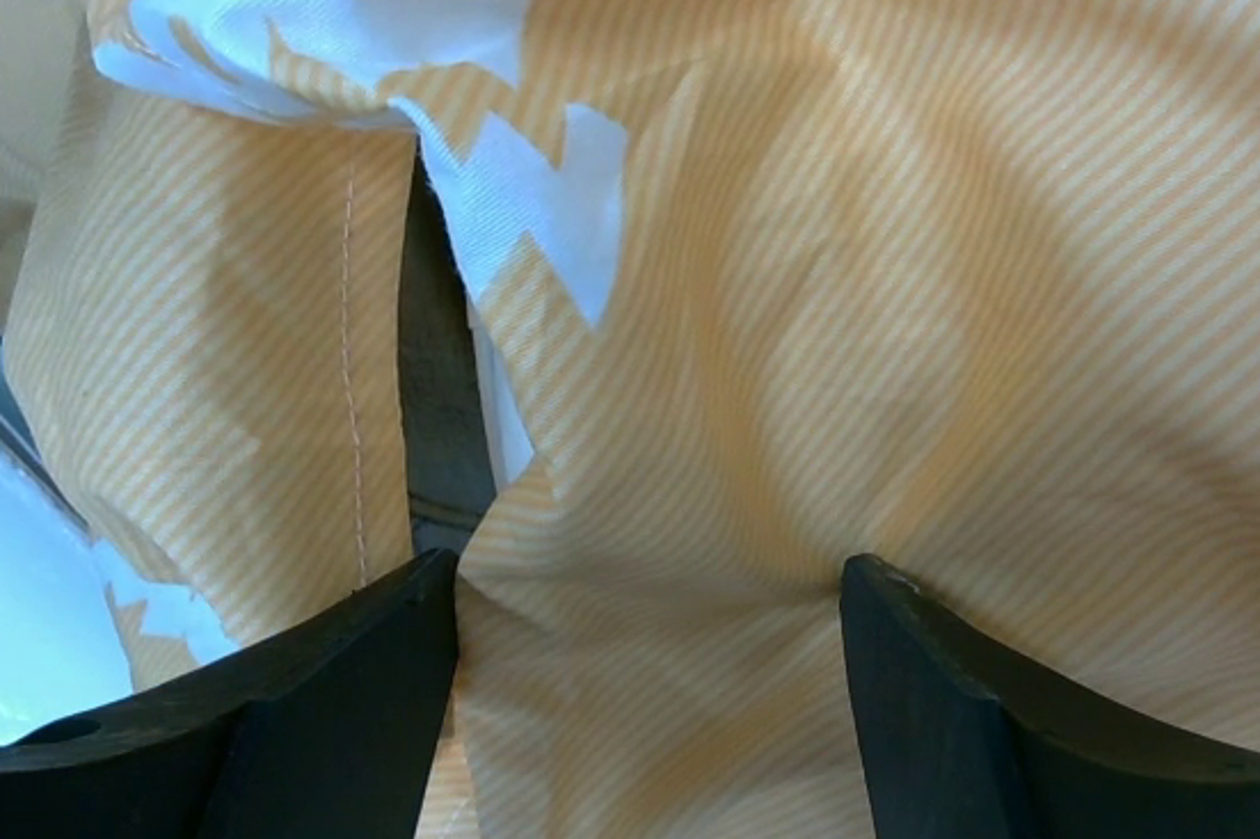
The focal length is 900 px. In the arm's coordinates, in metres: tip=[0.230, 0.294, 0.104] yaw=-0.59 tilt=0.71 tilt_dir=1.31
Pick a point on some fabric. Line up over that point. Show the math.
Fabric: pixel (950, 248)
Going straight down, the gripper lands at: (648, 572)
Gap right in the image ~ 0.046 m
Gap up in the image ~ 0.052 m
Image right, in the arm's axes = (cos(yaw), sin(yaw)) = (cos(-0.59), sin(-0.59)) = (0.831, -0.556)
Image up, in the arm's axes = (-sin(yaw), cos(yaw)) = (0.556, 0.831)
Move = gap right * image right + gap up * image up = 0.046 * (0.831, -0.556) + 0.052 * (0.556, 0.831) = (0.067, 0.018) m
Goal = tip + move = (0.230, 0.294) + (0.067, 0.018) = (0.297, 0.312) m
Distance to move = sqrt(0.067**2 + 0.018**2) = 0.069 m
Already lined up (within 0.02 m)? 0.069 >= 0.02, so no
